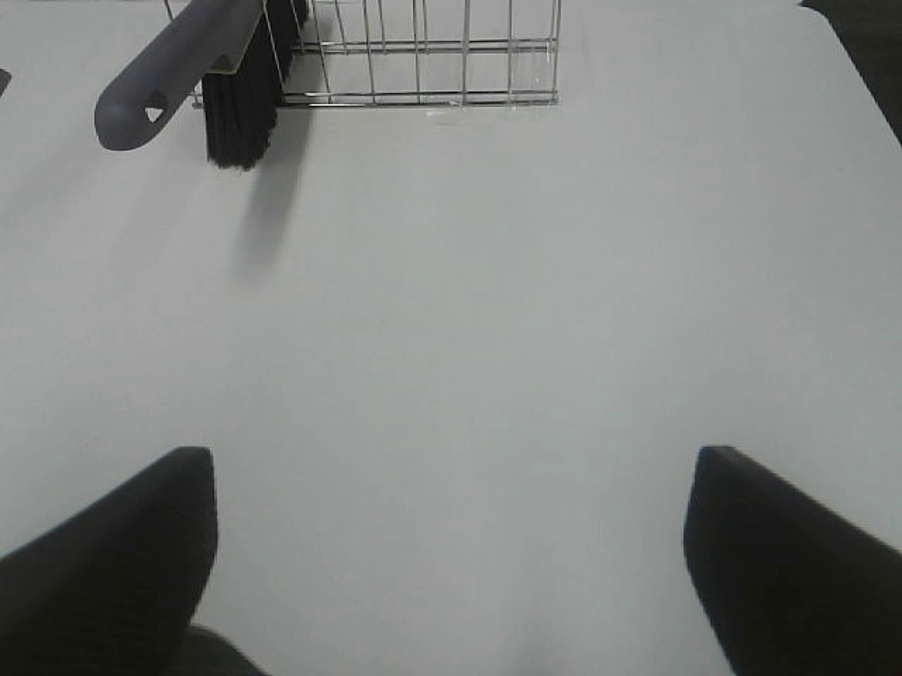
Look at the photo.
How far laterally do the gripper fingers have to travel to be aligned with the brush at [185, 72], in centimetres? 13 cm to the left
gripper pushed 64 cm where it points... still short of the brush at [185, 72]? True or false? false
